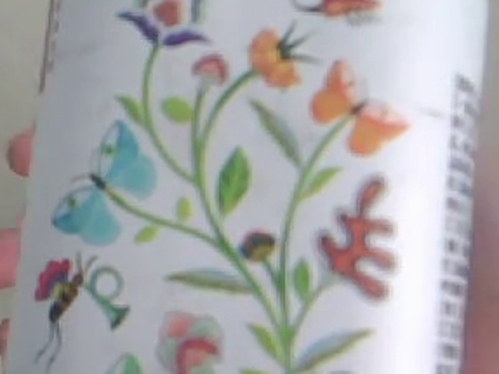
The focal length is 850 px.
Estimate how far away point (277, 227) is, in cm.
9.1
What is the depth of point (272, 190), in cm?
9.2
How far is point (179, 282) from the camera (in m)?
0.091
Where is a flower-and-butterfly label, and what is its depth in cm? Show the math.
Pixel: (246, 303)
Edge pixels: (17, 304), (450, 338)
Span in pixels = sqrt((450 - 17)**2 + (338 - 304)**2) = 434 px
Real span ~ 4.9 cm
Distance = focal length * real span / span in pixels = 850 * 4.9 / 434 = 9.6 cm
